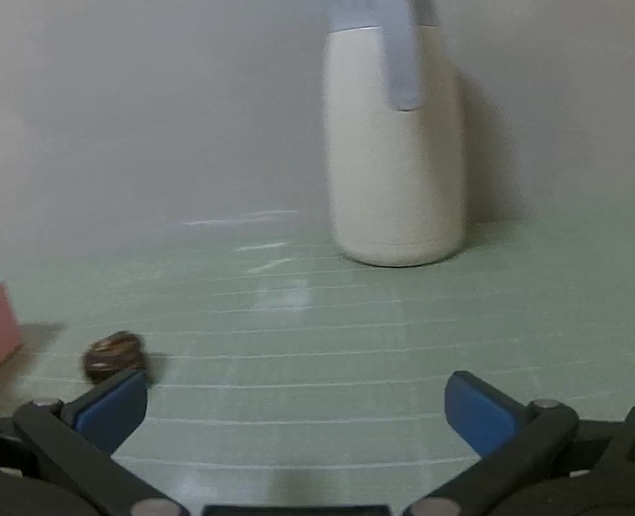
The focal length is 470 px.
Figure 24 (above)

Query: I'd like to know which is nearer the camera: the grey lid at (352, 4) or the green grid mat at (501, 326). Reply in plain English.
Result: Comparing the grey lid at (352, 4) with the green grid mat at (501, 326), the nearer to the camera is the green grid mat.
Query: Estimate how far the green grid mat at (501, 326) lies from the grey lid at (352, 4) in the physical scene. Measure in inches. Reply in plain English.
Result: A string stretched from the grey lid at (352, 4) to the green grid mat at (501, 326) would measure 10.9 inches.
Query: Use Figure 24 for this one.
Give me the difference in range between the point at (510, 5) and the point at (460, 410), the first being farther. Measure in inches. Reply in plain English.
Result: Along the depth axis, the point at (510, 5) lies beyond the point at (460, 410) by 12.5 inches.
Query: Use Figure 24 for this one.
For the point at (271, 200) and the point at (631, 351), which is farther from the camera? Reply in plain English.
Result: Of the point at (271, 200) and the point at (631, 351), the one sitting further away is the point at (271, 200).
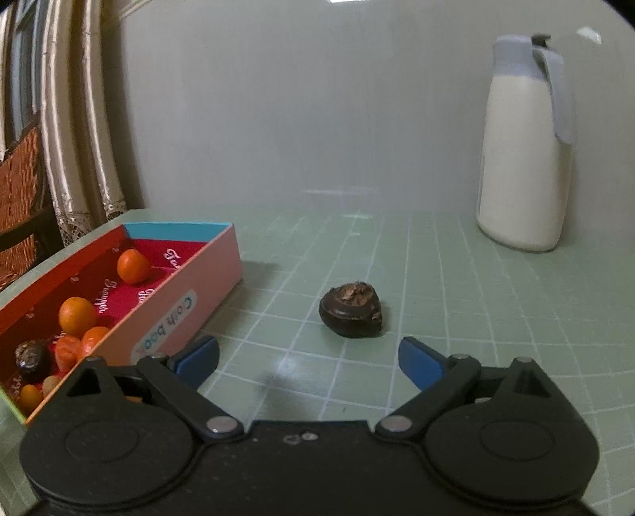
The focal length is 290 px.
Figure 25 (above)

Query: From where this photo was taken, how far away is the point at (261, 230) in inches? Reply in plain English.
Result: From where the picture was taken, the point at (261, 230) is about 15.6 inches away.
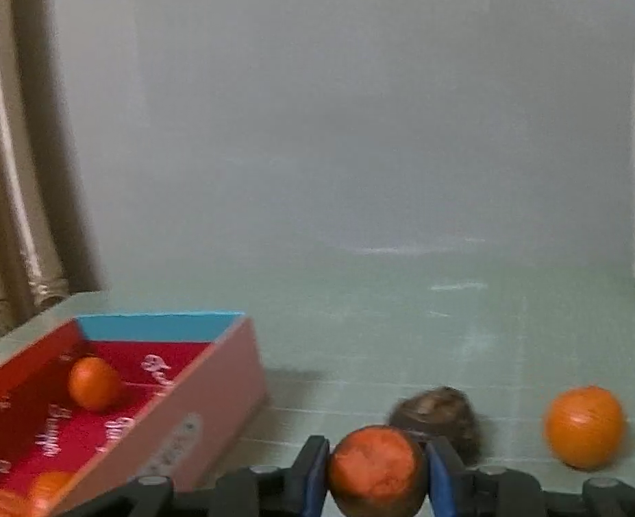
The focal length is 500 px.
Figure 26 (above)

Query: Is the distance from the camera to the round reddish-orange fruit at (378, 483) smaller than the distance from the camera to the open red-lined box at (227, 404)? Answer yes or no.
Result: yes
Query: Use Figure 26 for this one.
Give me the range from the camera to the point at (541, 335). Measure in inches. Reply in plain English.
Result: Looking through the camera, the point at (541, 335) is about 12.9 inches away.
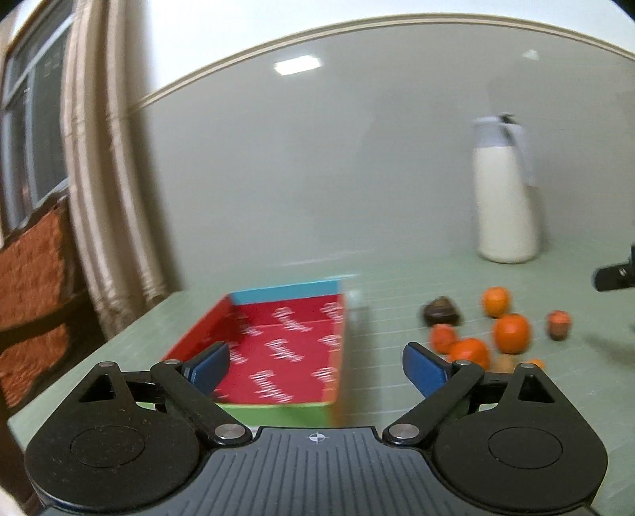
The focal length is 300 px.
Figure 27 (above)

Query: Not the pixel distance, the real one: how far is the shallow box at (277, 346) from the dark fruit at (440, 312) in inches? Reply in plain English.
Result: The shallow box at (277, 346) and the dark fruit at (440, 312) sit about 7.8 inches from each other.
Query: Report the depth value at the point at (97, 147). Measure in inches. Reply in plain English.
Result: As far as I can tell, the point at (97, 147) is 21.5 inches from the camera.
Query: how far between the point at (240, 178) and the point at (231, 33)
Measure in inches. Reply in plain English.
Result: The actual distance between the point at (240, 178) and the point at (231, 33) is close to 15.5 inches.
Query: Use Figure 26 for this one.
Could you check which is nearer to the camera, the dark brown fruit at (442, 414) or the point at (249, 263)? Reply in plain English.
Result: Out of the dark brown fruit at (442, 414) and the point at (249, 263), closest to the camera is the dark brown fruit at (442, 414).
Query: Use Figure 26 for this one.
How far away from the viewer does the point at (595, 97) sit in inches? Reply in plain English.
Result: The distance between the camera and the point at (595, 97) comes out to 15.9 inches.
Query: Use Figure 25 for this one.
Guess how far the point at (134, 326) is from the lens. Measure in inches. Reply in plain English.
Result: As far as I can tell, the point at (134, 326) is 5.9 inches from the camera.
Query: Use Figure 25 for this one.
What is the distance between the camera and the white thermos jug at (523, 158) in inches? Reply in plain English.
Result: Seen from the camera, the white thermos jug at (523, 158) lies at a depth of 9.5 inches.
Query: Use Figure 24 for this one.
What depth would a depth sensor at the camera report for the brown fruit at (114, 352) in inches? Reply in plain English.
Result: Looking through the camera, the brown fruit at (114, 352) is about 10.5 inches away.
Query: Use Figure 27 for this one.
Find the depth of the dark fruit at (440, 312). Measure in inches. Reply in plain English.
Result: Looking through the camera, the dark fruit at (440, 312) is about 12.4 inches away.
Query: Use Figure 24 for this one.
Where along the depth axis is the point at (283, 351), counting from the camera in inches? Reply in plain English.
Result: Along the camera's viewing axis, the point at (283, 351) is 12.0 inches out.
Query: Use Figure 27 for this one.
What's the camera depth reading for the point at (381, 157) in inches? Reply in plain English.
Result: The distance between the camera and the point at (381, 157) comes out to 22.1 inches.
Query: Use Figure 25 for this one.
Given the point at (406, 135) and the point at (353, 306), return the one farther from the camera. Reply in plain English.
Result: Looking at the point at (406, 135) and the point at (353, 306), the one further back is the point at (406, 135).
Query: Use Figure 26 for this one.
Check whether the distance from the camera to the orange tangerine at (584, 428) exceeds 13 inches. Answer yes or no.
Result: no
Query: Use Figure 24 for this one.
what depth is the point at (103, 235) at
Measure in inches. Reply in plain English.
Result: The camera sees the point at (103, 235) at a depth of 22.6 inches.
